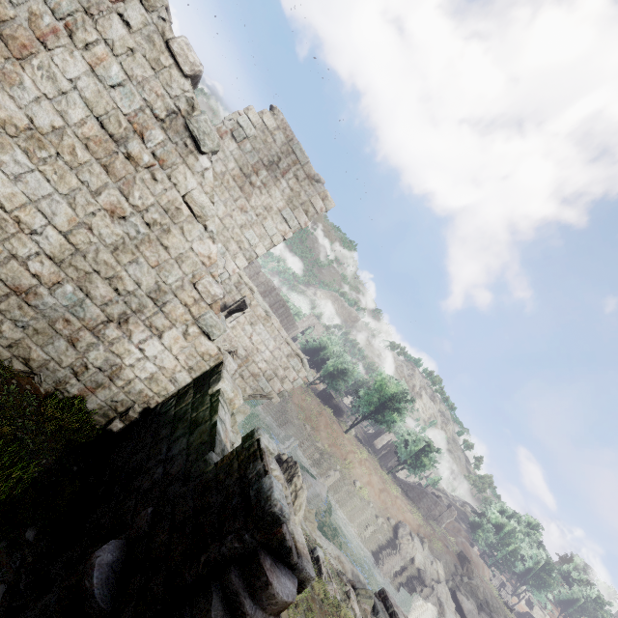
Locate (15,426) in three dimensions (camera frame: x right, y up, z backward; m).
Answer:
(-5.43, -2.17, -5.73)

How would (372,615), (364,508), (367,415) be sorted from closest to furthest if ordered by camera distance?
(372,615), (364,508), (367,415)

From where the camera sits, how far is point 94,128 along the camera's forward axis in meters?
5.92

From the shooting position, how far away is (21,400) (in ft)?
20.5

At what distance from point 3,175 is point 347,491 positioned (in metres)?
43.8

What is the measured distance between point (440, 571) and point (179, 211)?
53182mm

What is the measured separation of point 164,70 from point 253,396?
11.7 m

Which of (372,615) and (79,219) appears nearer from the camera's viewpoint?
(79,219)

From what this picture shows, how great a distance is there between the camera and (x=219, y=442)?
5461 mm

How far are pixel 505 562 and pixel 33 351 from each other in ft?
282

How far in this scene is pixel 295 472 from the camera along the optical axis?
13078mm

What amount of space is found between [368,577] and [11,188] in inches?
1532

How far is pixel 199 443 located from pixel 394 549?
45.0 meters

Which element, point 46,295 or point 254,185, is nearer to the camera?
point 46,295

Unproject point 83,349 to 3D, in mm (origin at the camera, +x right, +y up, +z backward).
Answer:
(-5025, -893, -6887)

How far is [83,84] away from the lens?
18.7 feet

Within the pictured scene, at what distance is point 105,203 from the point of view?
628cm

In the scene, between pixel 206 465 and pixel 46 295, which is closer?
pixel 206 465

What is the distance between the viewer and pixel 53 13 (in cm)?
535

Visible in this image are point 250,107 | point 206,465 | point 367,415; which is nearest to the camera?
point 206,465

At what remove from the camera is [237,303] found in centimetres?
1190

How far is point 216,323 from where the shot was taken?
7.62m

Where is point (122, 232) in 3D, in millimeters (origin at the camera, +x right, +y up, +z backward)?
(-3940, 1619, -6516)
